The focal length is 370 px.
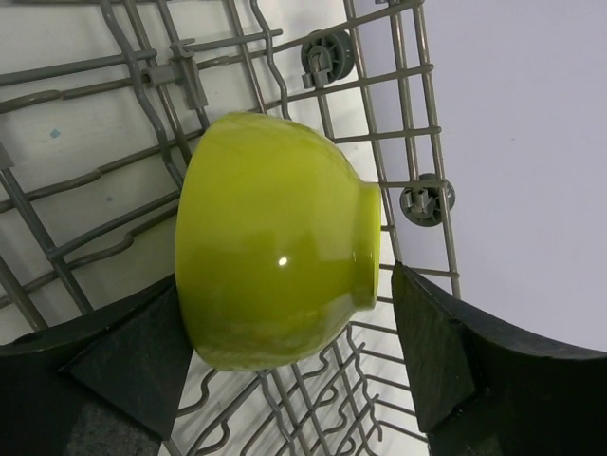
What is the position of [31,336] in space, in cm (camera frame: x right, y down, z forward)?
(-5.9, 2.3, 7.8)

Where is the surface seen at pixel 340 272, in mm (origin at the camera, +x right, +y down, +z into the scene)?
(9, 15, 119)

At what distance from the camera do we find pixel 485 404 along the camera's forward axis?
0.223 feet

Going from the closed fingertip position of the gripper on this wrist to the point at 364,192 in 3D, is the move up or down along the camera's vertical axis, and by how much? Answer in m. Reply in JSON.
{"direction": "up", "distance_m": 0.030}

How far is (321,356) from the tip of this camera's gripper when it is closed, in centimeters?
14.2

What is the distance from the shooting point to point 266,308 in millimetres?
109

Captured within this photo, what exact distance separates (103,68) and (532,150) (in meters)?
0.312

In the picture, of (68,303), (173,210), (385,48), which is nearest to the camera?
(68,303)

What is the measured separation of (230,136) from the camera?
119 mm

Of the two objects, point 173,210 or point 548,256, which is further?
point 548,256

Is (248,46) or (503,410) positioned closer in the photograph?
(503,410)

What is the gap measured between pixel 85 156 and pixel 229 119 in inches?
2.42

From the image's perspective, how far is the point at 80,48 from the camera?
140 mm

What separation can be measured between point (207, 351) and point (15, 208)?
0.271 feet

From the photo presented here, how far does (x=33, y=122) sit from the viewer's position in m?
0.130

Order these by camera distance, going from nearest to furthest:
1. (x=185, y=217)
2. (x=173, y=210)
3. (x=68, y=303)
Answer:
(x=185, y=217), (x=68, y=303), (x=173, y=210)

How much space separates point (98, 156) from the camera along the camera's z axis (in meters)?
0.147

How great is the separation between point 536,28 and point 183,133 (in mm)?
265

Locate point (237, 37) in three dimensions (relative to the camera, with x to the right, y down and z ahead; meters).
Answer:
(-0.038, -0.098, 0.192)

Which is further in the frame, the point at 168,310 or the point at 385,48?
the point at 385,48

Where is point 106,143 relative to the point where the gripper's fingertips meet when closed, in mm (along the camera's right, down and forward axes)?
(-77, -52, 0)

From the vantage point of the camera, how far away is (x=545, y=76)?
28.0 centimetres

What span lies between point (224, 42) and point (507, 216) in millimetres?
288

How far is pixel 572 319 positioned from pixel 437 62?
273 millimetres

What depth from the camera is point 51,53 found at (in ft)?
0.436

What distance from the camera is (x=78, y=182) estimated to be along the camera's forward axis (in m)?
0.140

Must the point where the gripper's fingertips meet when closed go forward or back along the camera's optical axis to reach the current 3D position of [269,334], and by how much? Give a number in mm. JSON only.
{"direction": "back", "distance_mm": 36}
